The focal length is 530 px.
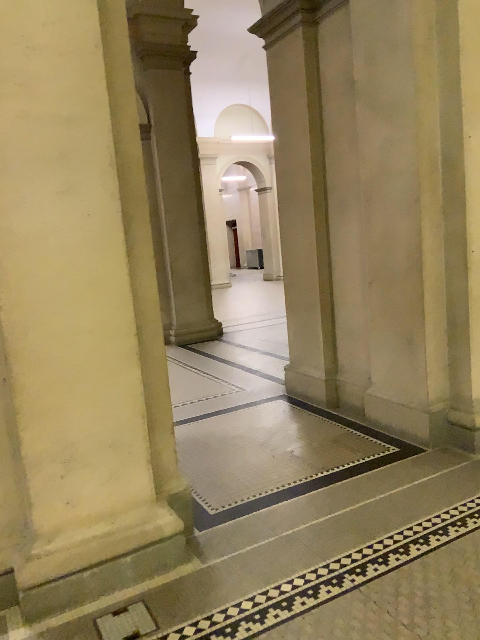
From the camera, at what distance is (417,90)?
319cm

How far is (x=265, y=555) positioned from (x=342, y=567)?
0.35 meters

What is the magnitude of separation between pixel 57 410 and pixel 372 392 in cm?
248

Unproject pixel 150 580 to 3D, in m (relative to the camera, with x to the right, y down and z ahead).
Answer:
(-0.38, 1.16, 2.30)

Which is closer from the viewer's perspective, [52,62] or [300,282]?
[52,62]

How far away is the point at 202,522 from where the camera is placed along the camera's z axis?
107 inches

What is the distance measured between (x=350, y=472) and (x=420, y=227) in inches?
62.3

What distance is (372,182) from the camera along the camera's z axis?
3635mm

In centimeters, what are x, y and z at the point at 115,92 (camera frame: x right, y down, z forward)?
(-54, -97, 232)

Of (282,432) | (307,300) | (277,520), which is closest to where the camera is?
(277,520)

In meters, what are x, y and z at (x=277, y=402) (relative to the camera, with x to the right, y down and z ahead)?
(0.34, 0.78, 4.61)

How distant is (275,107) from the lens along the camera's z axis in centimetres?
450

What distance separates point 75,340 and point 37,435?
1.35ft

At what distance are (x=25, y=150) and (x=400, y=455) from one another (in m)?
2.72

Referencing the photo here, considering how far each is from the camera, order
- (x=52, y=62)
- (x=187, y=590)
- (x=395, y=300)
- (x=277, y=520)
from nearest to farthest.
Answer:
(x=52, y=62) → (x=187, y=590) → (x=277, y=520) → (x=395, y=300)

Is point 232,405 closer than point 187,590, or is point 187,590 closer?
point 187,590

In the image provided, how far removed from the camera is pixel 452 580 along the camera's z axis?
2.13 m

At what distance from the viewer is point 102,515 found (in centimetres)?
231

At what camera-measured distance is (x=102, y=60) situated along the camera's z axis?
223 cm

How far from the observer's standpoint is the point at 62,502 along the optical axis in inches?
87.7

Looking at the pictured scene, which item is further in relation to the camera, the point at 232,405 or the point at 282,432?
the point at 232,405

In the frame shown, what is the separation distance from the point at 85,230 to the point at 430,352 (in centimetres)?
233

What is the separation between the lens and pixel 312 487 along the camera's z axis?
3002 mm
